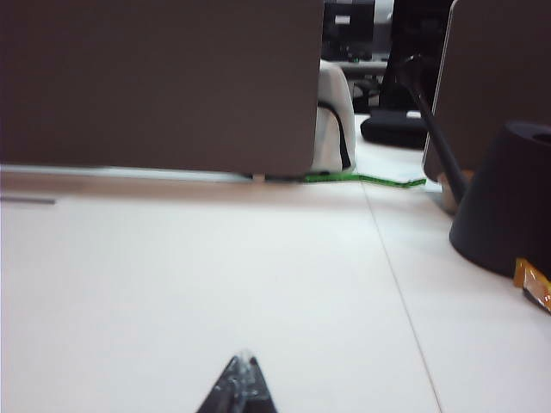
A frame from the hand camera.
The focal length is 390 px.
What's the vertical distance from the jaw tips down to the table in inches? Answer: approximately 7.7 in
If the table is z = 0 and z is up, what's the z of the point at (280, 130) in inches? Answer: approximately 4.2 in
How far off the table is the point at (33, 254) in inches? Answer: approximately 0.0 in
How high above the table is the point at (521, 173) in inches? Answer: approximately 4.9 in
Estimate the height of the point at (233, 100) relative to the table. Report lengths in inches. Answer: approximately 6.1 in
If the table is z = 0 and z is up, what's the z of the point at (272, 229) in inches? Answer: approximately 0.0 in
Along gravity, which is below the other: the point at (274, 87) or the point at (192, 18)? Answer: the point at (274, 87)
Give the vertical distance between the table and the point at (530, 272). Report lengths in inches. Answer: approximately 0.9 in
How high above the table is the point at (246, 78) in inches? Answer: approximately 7.5 in
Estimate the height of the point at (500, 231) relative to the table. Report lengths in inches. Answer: approximately 2.1 in
